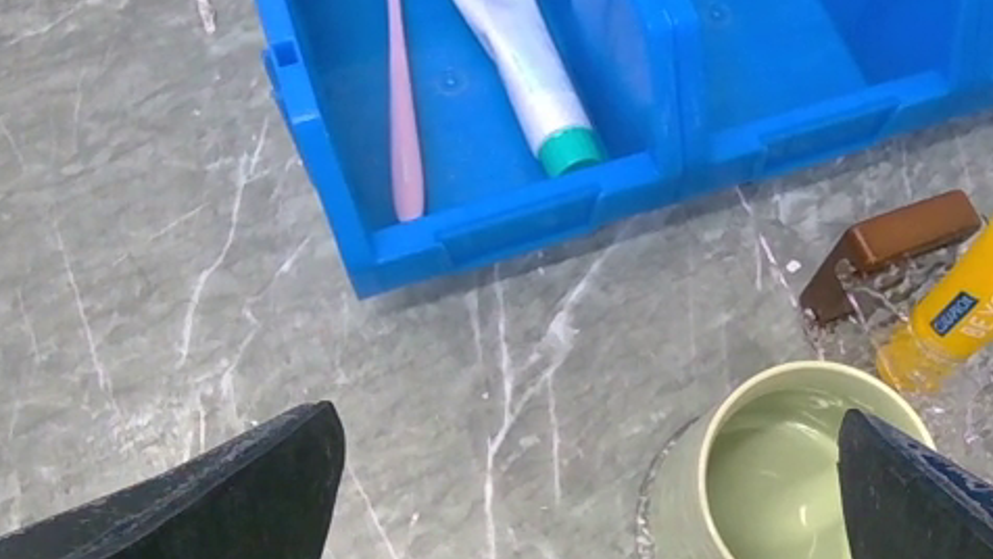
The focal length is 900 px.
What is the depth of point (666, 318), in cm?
43.4
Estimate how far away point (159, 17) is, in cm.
46.9
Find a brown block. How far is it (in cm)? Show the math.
Location: (889, 240)
Endpoints: (801, 308), (965, 193)
Apparent size = √((965 - 801)² + (308 - 193)²) = 200 px
Real size ≈ 9.0 cm
Distance = focal length × real size / apparent size = 900 × 9.0 / 200 = 40.5 cm
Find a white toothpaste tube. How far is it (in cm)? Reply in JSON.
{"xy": [516, 19], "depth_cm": 45.5}
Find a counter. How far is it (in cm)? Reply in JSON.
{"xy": [15, 192], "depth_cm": 42.5}
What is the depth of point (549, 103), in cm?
43.1
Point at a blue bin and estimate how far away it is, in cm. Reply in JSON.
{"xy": [464, 245], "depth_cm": 38.9}
